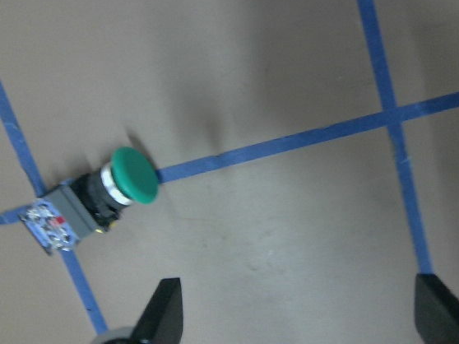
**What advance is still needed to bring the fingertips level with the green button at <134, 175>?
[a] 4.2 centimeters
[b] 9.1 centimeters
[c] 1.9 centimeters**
[b] 9.1 centimeters

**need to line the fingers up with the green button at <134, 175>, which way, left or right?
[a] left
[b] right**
[a] left

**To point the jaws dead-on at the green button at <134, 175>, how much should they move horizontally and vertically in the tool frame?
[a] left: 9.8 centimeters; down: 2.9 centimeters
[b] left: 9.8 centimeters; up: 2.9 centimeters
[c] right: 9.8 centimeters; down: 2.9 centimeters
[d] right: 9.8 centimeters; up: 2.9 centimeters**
[b] left: 9.8 centimeters; up: 2.9 centimeters

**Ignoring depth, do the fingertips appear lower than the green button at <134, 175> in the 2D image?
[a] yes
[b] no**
[a] yes

